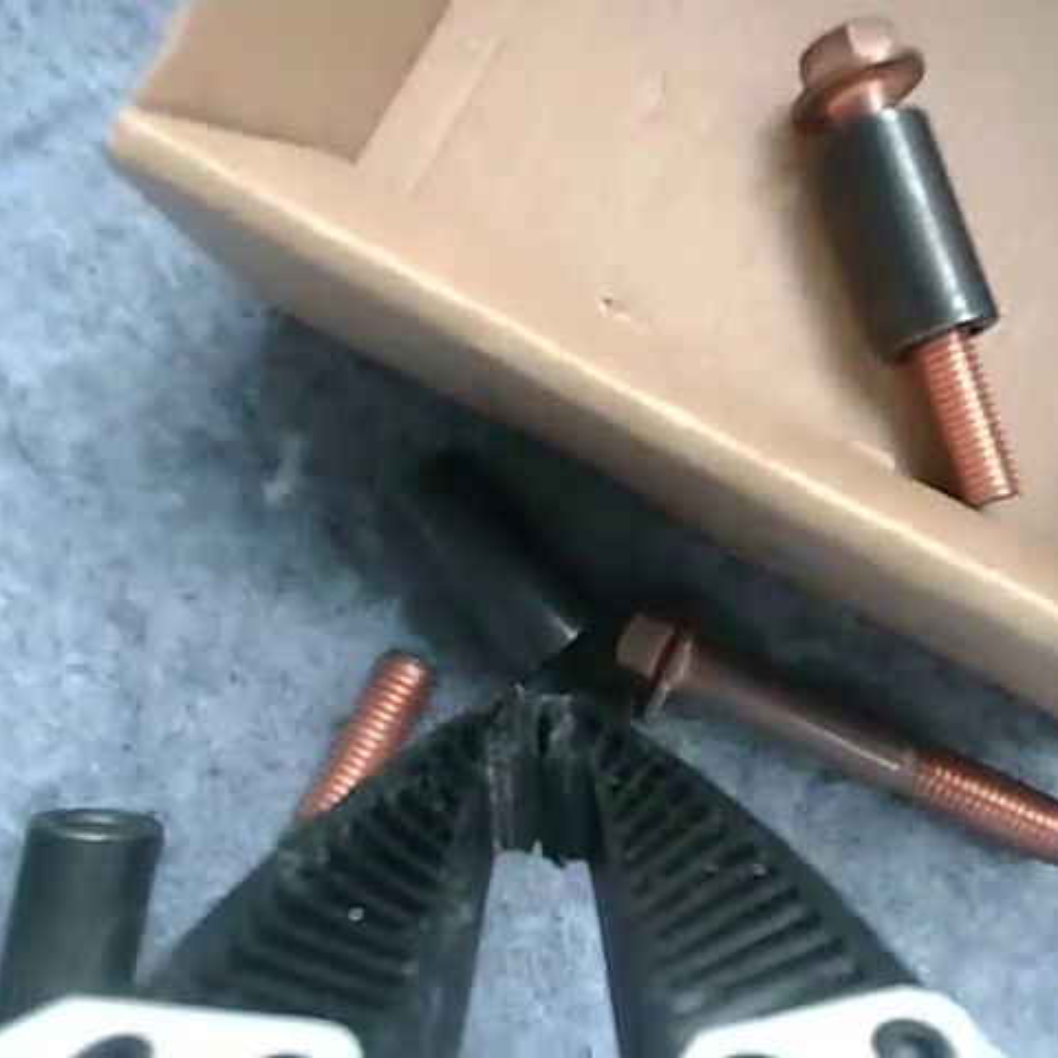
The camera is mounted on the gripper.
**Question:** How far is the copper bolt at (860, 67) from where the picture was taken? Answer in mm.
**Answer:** 143 mm

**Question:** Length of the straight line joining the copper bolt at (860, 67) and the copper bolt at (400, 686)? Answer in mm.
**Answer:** 112 mm

